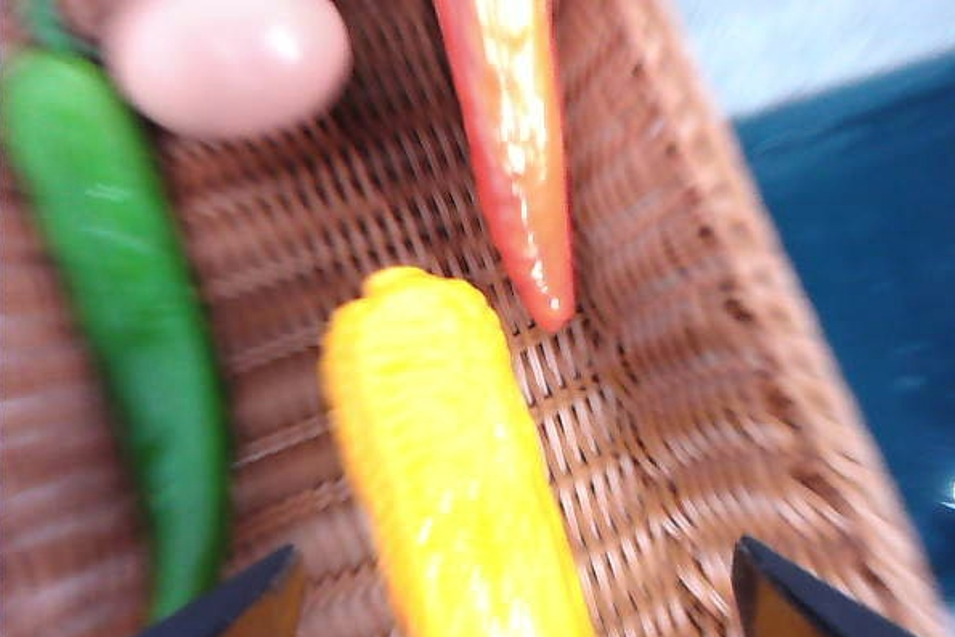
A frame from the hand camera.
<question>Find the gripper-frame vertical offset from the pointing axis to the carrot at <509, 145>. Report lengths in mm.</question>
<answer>Up by 63 millimetres.</answer>
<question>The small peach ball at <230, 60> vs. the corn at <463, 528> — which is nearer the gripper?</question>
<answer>The corn.</answer>
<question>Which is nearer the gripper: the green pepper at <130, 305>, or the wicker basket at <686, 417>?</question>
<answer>The wicker basket.</answer>
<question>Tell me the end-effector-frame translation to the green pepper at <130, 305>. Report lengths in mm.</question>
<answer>Left by 99 millimetres / up by 25 millimetres / forward by 75 millimetres.</answer>
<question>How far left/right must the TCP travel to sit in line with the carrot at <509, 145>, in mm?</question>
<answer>Left by 4 millimetres.</answer>
